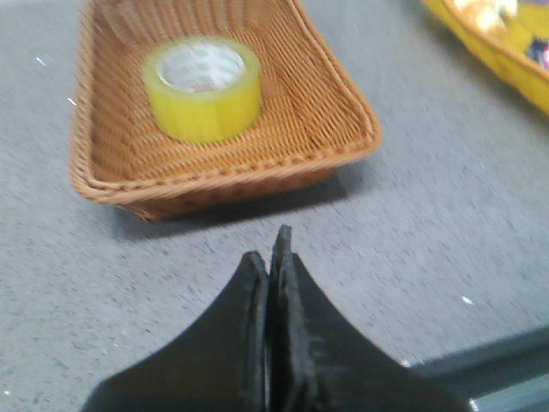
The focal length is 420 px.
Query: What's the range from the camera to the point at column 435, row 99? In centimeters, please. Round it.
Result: ~48 centimeters.
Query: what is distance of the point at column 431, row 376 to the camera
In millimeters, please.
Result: ~275 millimeters.
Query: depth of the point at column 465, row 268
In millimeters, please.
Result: ~328 millimeters.
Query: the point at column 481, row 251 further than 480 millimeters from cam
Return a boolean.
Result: False
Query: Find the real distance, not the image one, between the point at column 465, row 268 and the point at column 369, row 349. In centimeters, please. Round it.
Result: ~29 centimeters.
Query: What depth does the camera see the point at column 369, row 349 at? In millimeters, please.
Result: ~69 millimeters.
